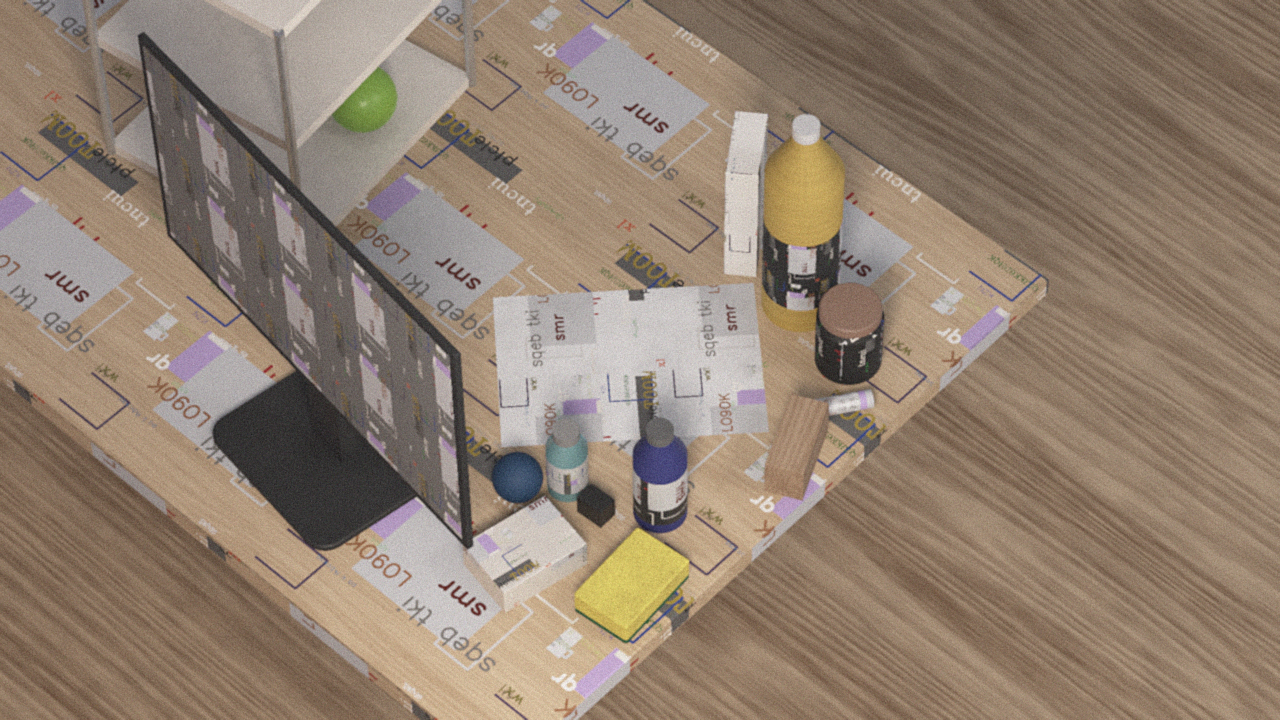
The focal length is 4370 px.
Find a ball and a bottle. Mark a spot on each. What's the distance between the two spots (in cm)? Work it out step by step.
Ball: pixel (517, 477), depth ≈ 475.0 cm
Bottle: pixel (801, 226), depth ≈ 478.0 cm
Difference across the image ≈ 41.4 cm
Depth difference = 478.0 − 475.0 = 3.0 cm
Straight-line distance = √(difference across the image² + depth difference²) = √(41.4² + 3.0²) = 41.5 cm
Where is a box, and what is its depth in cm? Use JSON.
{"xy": [745, 193], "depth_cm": 486.2}
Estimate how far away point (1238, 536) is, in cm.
584.1
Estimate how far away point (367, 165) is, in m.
5.063
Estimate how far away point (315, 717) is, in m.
5.680
